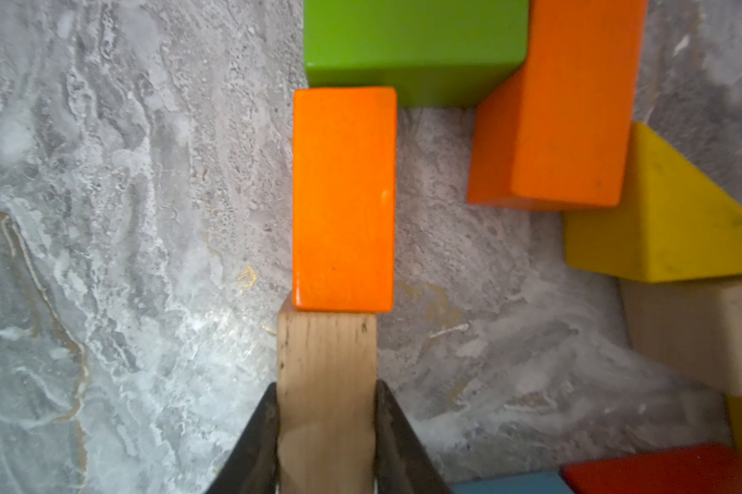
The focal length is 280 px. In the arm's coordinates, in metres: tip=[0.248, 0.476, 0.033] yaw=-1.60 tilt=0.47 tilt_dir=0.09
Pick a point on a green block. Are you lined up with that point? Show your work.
Green block: pixel (414, 41)
Spot straight below the gripper: (331, 398)
Offset right in the picture ≈ 0.023 m
Offset up in the picture ≈ 0.100 m
Picture right, in the arm's axes = (cos(yaw), sin(yaw)) = (cos(-1.60), sin(-1.60)) = (-0.029, -1.000)
Picture up, in the arm's axes = (-sin(yaw), cos(yaw)) = (1.000, -0.029)
Move = offset right × picture right + offset up × picture up = 0.023 × (-0.029, -1.000) + 0.100 × (1.000, -0.029) = (0.099, -0.026) m
Target = tip + move = (0.248, 0.476) + (0.099, -0.026) = (0.347, 0.450) m
Length of the move = √(0.099² + (-0.026)²) = 0.102 m
Lined up (within 0.02 m)? 0.102 ≥ 0.02, so no
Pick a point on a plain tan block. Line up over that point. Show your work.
Plain tan block: pixel (326, 365)
Spot straight below the gripper: (331, 398)
Offset right in the picture ≈ 0.000 m
Offset up in the picture ≈ 0.017 m
Picture right, in the arm's axes = (cos(yaw), sin(yaw)) = (cos(-1.60), sin(-1.60)) = (-0.029, -1.000)
Picture up, in the arm's axes = (-sin(yaw), cos(yaw)) = (1.000, -0.029)
Move = offset right × picture right + offset up × picture up = 0.000 × (-0.029, -1.000) + 0.017 × (1.000, -0.029) = (0.017, 0.000) m
Target = tip + move = (0.248, 0.476) + (0.017, 0.000) = (0.265, 0.476) m
Length of the move = √(0.017² + 0.000²) = 0.017 m
Lined up already (within 0.02 m)? 0.017 < 0.02, so yes
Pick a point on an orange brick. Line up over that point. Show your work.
Orange brick: pixel (343, 198)
Spot straight below the gripper: (331, 398)
Offset right in the picture ≈ 0.004 m
Offset up in the picture ≈ 0.061 m
Picture right, in the arm's axes = (cos(yaw), sin(yaw)) = (cos(-1.60), sin(-1.60)) = (-0.029, -1.000)
Picture up, in the arm's axes = (-sin(yaw), cos(yaw)) = (1.000, -0.029)
Move = offset right × picture right + offset up × picture up = 0.004 × (-0.029, -1.000) + 0.061 × (1.000, -0.029) = (0.061, -0.006) m
Target = tip + move = (0.248, 0.476) + (0.061, -0.006) = (0.309, 0.470) m
Length of the move = √(0.061² + (-0.006)²) = 0.061 m
Lined up already (within 0.02 m)? 0.061 ≥ 0.02, so no
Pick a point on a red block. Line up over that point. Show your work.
Red block: pixel (651, 470)
Spot straight below the gripper: (331, 398)
Offset right in the picture ≈ 0.113 m
Offset up in the picture ≈ -0.025 m
Picture right, in the arm's axes = (cos(yaw), sin(yaw)) = (cos(-1.60), sin(-1.60)) = (-0.029, -1.000)
Picture up, in the arm's axes = (-sin(yaw), cos(yaw)) = (1.000, -0.029)
Move = offset right × picture right + offset up × picture up = 0.113 × (-0.029, -1.000) + (-0.025) × (1.000, -0.029) = (-0.028, -0.112) m
Target = tip + move = (0.248, 0.476) + (-0.028, -0.112) = (0.220, 0.364) m
Length of the move = √((-0.028)² + (-0.112)²) = 0.115 m
Lined up already (within 0.02 m)? 0.115 ≥ 0.02, so no
